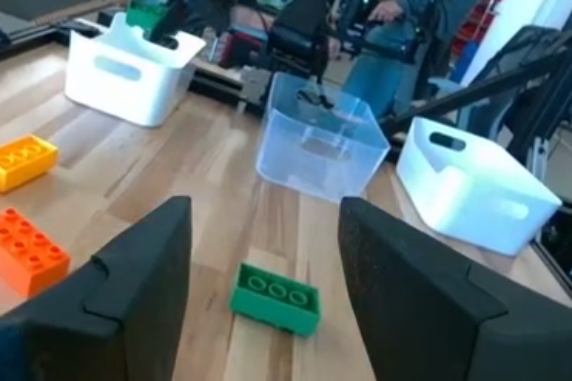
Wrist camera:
> To drag the red-orange block at (14,247) toward the centre of the photo, which way should it be pulled, right or left?
right
> After applying np.flipud to the image, which would appear higher, the red-orange block at (14,247) or the yellow-orange block at (17,161)?
the red-orange block
